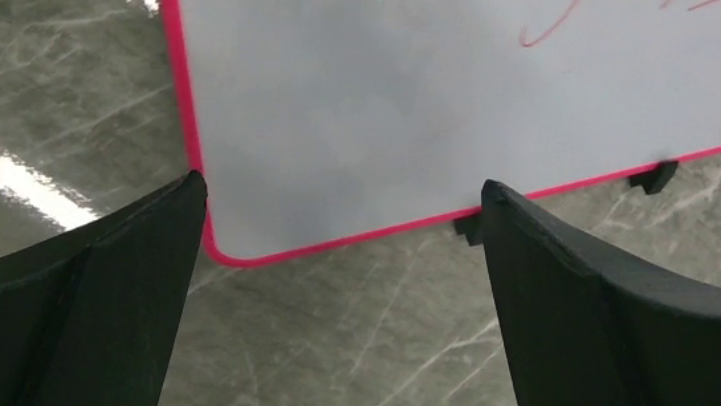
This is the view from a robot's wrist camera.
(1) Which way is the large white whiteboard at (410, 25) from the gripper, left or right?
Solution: Right
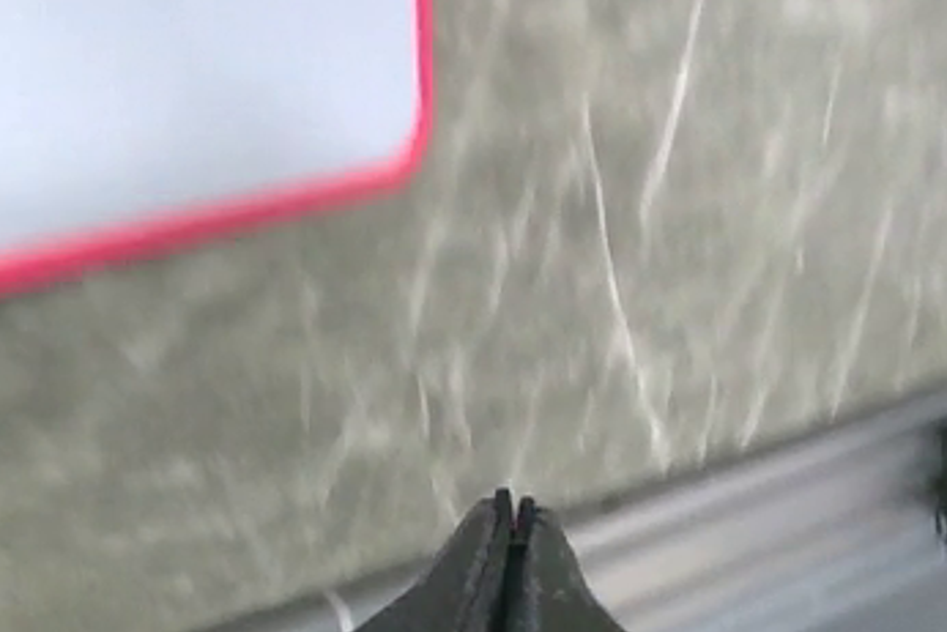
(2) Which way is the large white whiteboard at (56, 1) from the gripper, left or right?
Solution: Left
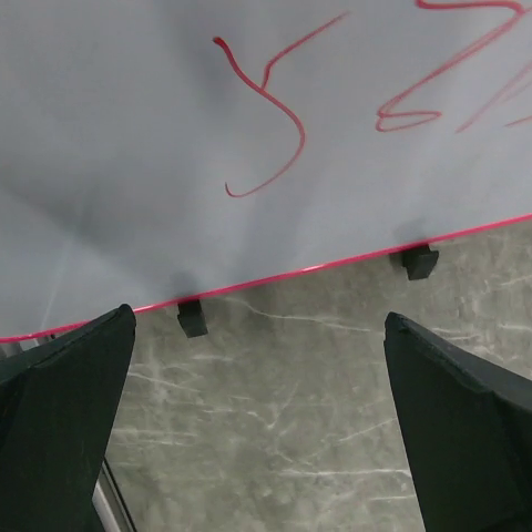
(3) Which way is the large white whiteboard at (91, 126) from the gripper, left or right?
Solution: Left
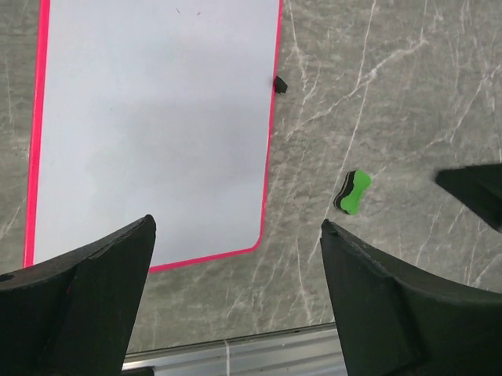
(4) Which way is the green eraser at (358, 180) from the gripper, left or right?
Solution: Right
